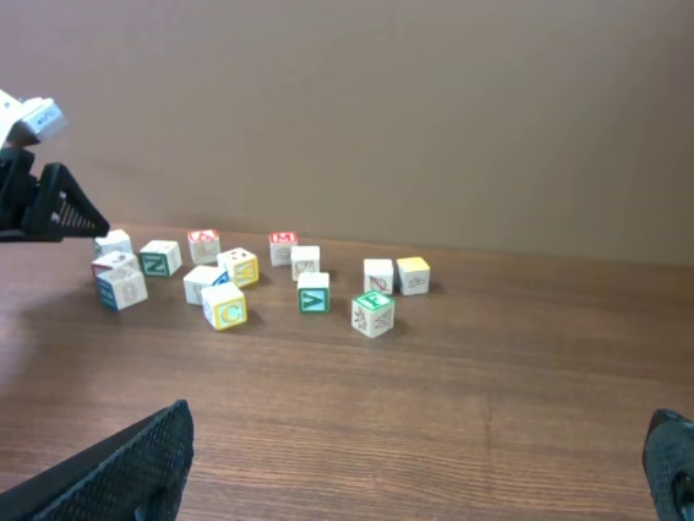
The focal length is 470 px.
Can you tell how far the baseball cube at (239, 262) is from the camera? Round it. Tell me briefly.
Roughly 49 cm from the viewpoint.
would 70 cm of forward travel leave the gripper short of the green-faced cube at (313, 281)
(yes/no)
no
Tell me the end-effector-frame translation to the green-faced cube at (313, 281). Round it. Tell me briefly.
You'd move 11 cm left, 14 cm down and 35 cm forward.
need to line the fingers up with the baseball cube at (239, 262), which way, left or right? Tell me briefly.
Left, that's it.
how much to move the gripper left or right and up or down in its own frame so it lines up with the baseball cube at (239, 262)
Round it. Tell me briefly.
Shift 19 cm left and 14 cm down.
